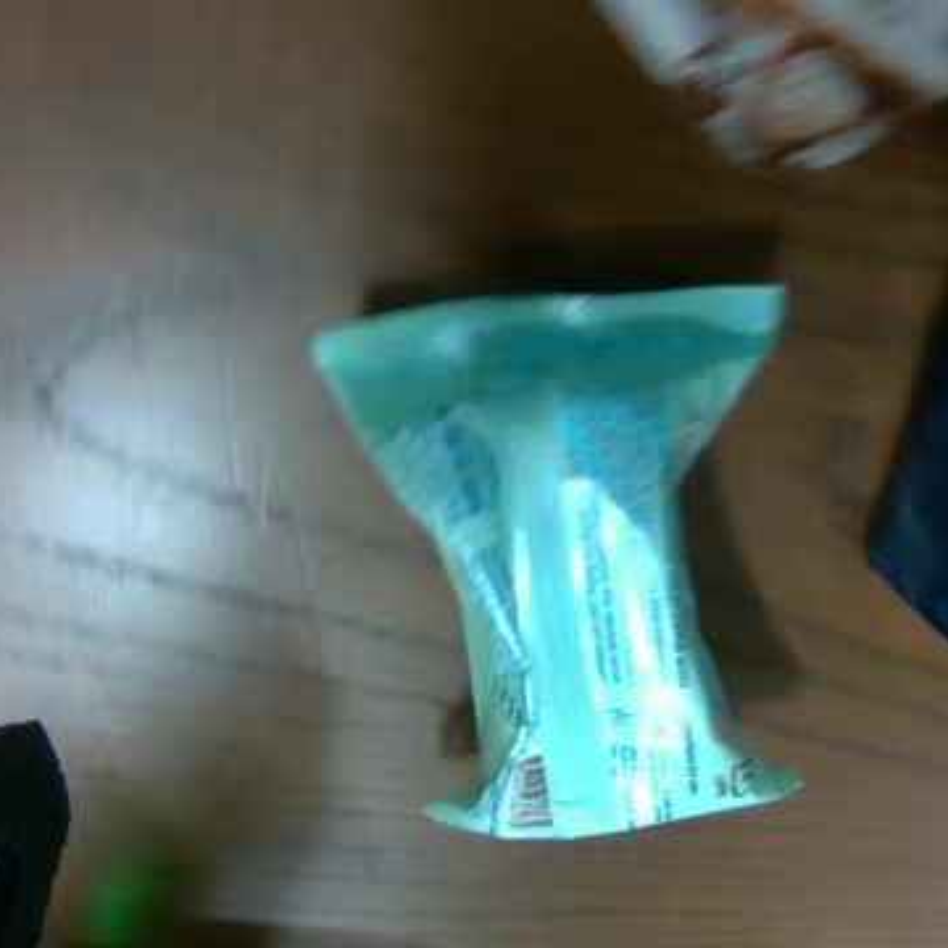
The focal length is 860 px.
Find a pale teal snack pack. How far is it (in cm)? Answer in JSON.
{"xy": [535, 406], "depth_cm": 15.3}
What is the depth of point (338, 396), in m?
0.16
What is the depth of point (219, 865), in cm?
21.3
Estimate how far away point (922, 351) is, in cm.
19.0
